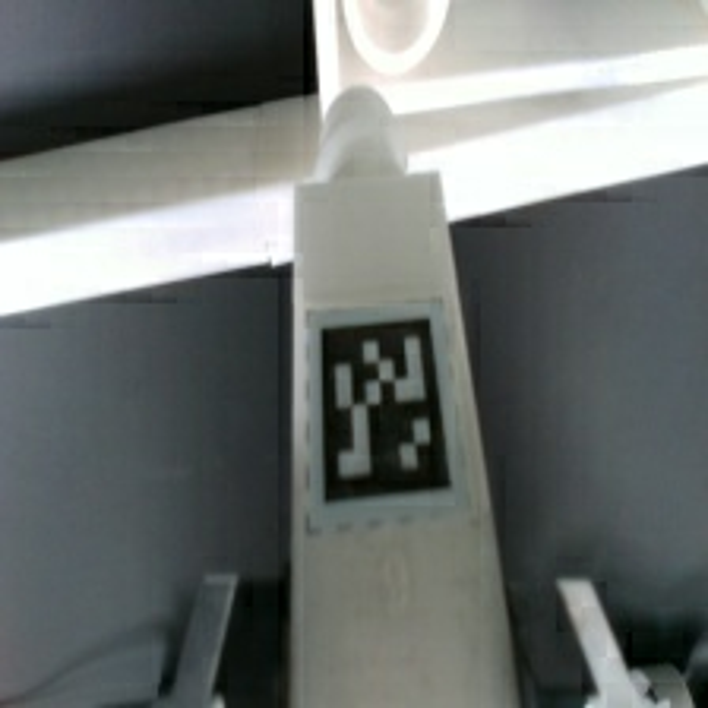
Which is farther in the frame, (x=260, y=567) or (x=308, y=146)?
(x=260, y=567)

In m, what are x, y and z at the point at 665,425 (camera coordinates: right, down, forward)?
(0.185, 0.026, 0.303)

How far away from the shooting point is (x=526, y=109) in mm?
172

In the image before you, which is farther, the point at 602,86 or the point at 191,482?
the point at 191,482

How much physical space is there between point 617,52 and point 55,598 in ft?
1.271

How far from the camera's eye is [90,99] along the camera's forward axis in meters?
0.192

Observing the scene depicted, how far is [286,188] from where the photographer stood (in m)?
0.177

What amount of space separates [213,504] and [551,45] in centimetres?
24.1

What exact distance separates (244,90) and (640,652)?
445mm

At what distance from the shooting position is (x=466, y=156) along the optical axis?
0.573 feet

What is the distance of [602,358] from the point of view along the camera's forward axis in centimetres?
27.3

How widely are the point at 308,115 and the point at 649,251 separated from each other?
16.9 cm

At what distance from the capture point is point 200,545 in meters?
0.334

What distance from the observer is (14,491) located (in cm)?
29.7

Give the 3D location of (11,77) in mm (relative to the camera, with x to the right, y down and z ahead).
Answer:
(-131, -57, 187)

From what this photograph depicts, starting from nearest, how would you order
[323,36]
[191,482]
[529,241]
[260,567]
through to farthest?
1. [323,36]
2. [529,241]
3. [191,482]
4. [260,567]

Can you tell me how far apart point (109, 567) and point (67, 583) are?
0.033m

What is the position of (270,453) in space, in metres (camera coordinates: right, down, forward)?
(-0.053, 0.035, 0.294)

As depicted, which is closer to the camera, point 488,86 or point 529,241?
point 488,86

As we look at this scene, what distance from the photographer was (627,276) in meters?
0.248

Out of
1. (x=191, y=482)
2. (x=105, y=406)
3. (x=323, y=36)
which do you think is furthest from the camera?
(x=191, y=482)

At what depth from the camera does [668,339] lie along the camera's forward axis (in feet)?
0.885

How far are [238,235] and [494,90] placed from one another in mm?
94
